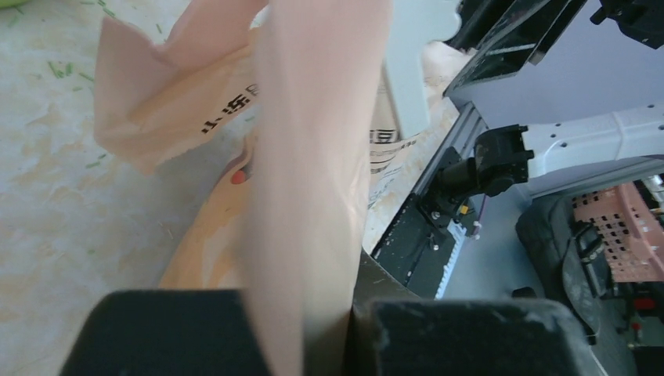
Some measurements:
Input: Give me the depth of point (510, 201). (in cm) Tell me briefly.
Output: Point (510, 201) sits 75.1 cm from the camera.
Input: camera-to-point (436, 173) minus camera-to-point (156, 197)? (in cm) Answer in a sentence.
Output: The depth of point (436, 173) minus the depth of point (156, 197) comes out to 29.1 cm.
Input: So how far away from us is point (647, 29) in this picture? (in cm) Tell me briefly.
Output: The depth at point (647, 29) is 27.2 cm.
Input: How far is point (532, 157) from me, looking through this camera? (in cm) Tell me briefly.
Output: The photo places point (532, 157) at a depth of 46.5 cm.
